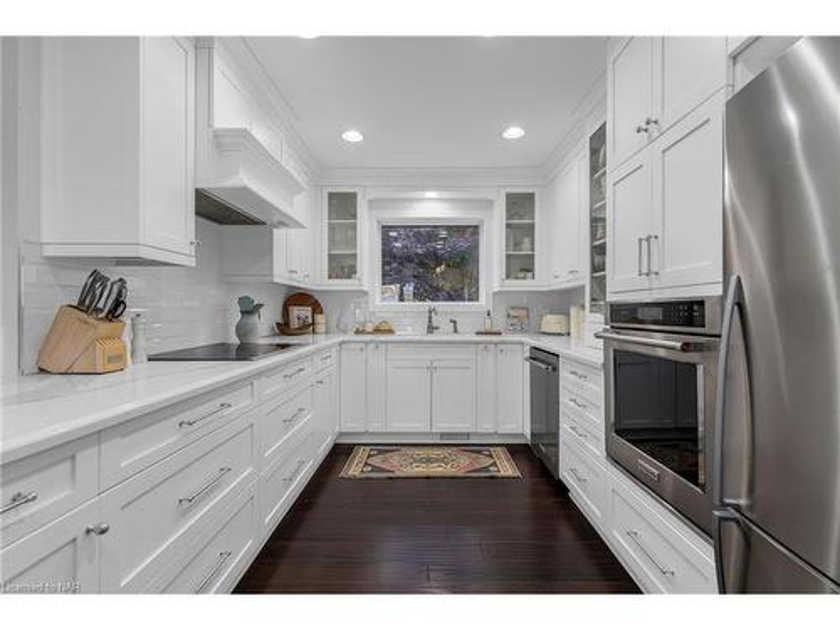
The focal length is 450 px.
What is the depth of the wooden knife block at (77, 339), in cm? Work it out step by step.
Edges: (39, 351), (128, 351)
Actual span ≈ 30.9 cm
Apparent span = 128 − 39 = 89 px
Distance from the camera = focal length × actual span ÷ apparent span = 450 × 30.9 ÷ 89 = 156.2 cm
